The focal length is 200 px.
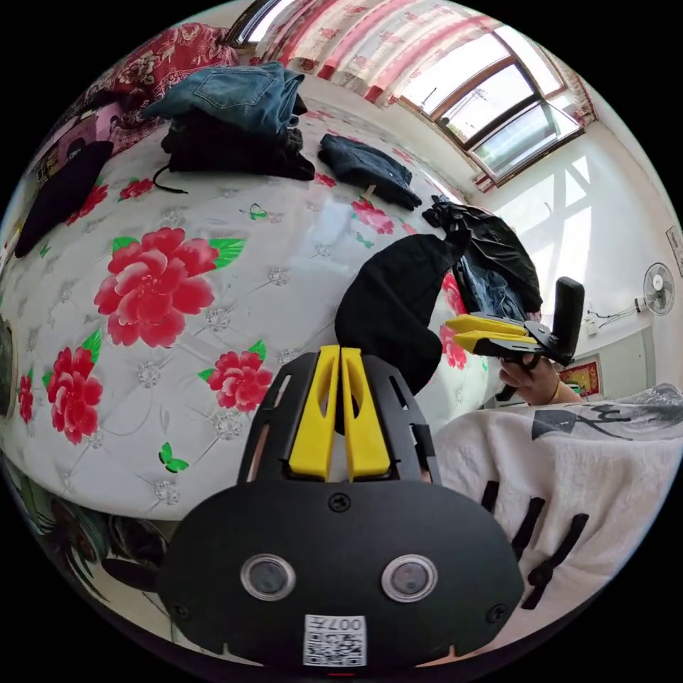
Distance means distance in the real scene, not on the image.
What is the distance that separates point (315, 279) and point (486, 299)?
669 millimetres

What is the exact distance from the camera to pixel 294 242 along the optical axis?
0.316 metres

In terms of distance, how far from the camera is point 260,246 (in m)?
0.281

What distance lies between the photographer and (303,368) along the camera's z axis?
0.327 ft

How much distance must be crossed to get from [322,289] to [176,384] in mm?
248

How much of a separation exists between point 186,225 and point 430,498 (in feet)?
1.327

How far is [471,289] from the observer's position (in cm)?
58.2

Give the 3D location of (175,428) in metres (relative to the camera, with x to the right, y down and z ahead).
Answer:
(-0.186, 0.090, 0.163)

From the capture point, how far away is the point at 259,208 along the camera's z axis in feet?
0.985

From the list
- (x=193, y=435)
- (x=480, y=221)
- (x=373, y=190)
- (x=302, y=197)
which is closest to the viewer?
(x=193, y=435)

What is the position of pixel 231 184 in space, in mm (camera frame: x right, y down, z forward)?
(-224, -323, 283)

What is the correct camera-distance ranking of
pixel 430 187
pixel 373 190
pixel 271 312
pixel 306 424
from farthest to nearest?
pixel 430 187 → pixel 373 190 → pixel 271 312 → pixel 306 424

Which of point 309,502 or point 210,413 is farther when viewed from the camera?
point 210,413

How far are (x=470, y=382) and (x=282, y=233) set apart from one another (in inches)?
21.46

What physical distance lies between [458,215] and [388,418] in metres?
0.964

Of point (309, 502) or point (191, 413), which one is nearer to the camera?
point (309, 502)

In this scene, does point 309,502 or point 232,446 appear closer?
point 309,502

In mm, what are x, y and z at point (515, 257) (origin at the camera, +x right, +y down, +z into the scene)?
(735, -381, 617)

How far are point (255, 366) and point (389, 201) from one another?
0.651 meters

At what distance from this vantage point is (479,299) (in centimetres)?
58.0

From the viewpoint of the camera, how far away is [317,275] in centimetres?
31.8

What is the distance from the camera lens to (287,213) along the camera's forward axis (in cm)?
32.9

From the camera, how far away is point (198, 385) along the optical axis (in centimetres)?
19.2
